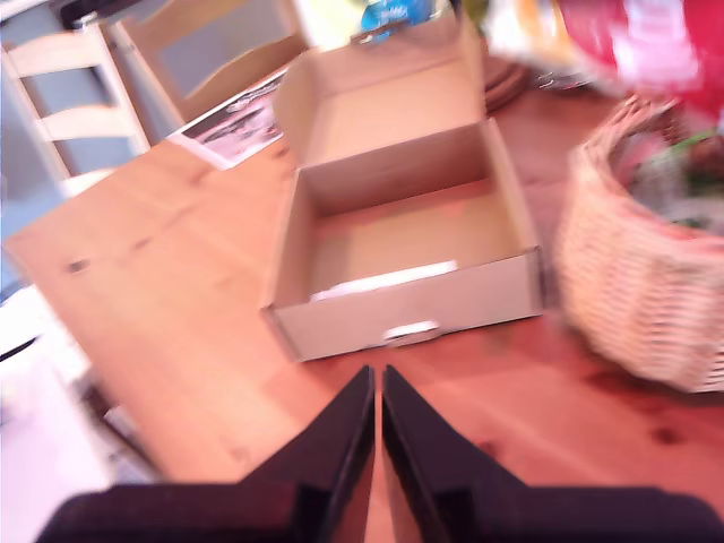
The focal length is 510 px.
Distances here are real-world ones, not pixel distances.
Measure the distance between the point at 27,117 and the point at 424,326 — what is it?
1.06 m

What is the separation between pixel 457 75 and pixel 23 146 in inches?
66.44

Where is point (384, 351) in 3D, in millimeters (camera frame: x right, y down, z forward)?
(11, 61, 405)

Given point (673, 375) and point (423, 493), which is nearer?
point (423, 493)

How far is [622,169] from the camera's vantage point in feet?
1.14

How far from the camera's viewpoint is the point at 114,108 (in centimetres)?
95.4

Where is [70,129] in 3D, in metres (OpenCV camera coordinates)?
(-0.608, -0.295, 1.047)

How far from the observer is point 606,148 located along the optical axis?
1.044ft

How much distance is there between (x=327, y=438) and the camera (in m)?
0.09

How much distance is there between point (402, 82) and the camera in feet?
2.06

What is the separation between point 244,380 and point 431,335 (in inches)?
6.27

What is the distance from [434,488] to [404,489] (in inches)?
0.79

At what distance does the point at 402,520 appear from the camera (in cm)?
9.9

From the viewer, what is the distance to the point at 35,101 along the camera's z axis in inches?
40.40

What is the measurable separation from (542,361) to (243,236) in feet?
1.18

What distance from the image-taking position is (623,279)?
275 mm

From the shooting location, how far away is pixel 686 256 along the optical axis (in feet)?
0.78

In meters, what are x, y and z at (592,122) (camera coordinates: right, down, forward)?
(0.238, -0.162, 0.551)

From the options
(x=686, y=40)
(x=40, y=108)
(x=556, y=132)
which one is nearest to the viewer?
(x=686, y=40)

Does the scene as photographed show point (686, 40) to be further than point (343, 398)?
Yes

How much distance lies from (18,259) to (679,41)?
0.78 meters

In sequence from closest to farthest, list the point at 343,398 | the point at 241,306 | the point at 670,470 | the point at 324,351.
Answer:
the point at 343,398
the point at 670,470
the point at 324,351
the point at 241,306
